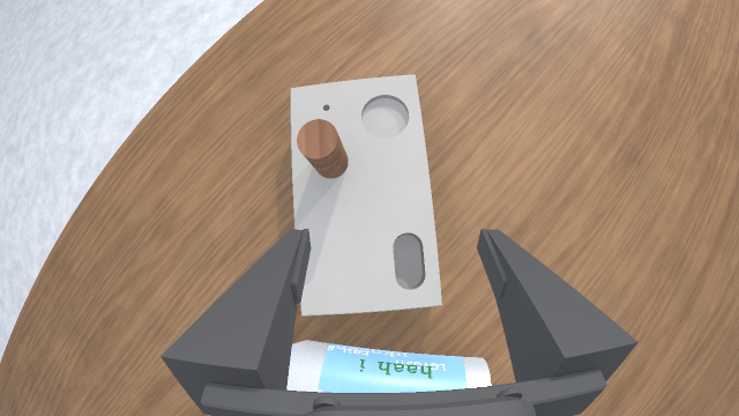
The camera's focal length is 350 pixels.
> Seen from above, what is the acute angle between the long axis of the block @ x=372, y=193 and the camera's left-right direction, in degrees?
85 deg
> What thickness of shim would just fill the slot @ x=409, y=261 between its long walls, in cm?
2 cm
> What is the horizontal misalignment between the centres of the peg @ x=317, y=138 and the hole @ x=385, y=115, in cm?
4 cm
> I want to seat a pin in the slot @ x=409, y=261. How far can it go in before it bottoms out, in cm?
2 cm
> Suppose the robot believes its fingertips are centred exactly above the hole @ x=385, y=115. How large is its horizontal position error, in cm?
8 cm
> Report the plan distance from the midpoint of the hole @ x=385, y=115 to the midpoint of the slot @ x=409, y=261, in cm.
9 cm
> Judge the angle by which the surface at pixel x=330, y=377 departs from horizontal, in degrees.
35 deg
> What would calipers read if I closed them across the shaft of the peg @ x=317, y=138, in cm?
2 cm
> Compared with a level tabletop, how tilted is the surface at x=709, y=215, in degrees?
0 deg
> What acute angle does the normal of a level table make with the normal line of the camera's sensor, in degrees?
9 deg
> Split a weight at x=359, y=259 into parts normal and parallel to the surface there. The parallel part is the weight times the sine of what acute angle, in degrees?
0 deg
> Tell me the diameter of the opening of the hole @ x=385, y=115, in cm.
3 cm
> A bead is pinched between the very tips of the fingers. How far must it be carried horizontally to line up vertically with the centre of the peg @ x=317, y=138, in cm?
6 cm
